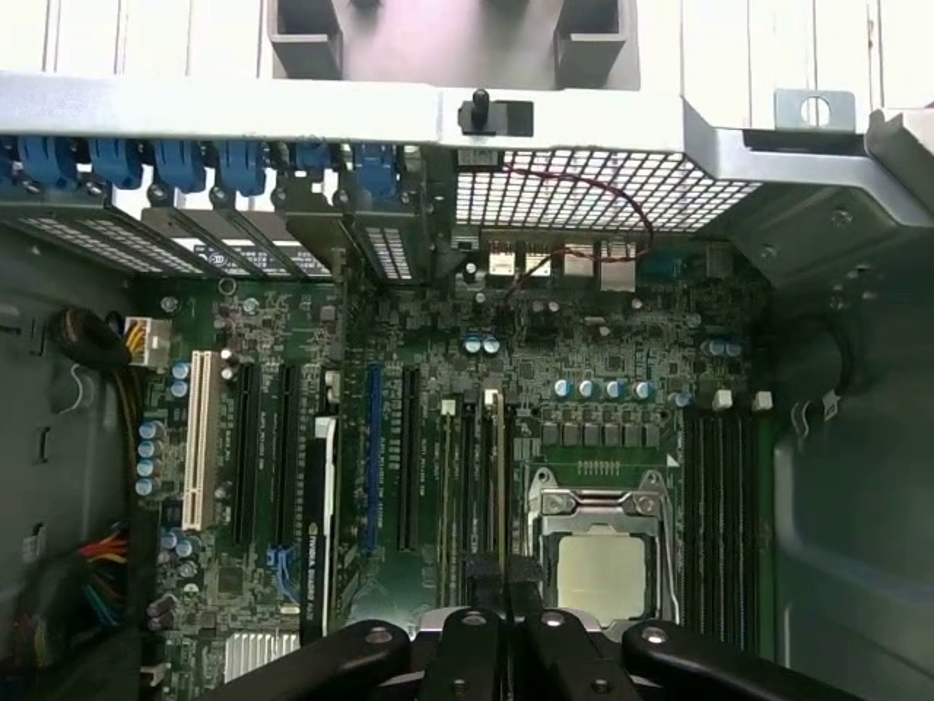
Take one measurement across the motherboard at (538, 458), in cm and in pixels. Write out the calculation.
True size ≈ 31.4 cm
Endpoints: (137, 492), (766, 440)
Size in the image = √((766 − 137)² + (492 − 440)²) = 631 px
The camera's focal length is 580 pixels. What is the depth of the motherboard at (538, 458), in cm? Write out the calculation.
Distance = focal length × true size / size in the image = 580 × 31.4 / 631 = 28.9 cm
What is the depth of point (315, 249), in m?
0.226
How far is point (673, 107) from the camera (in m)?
0.152
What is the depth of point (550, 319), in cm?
29.8
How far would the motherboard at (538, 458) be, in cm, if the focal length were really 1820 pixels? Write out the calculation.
Distance = focal length × true size / size in the image = 1820 × 31.4 / 631 = 90.6 cm
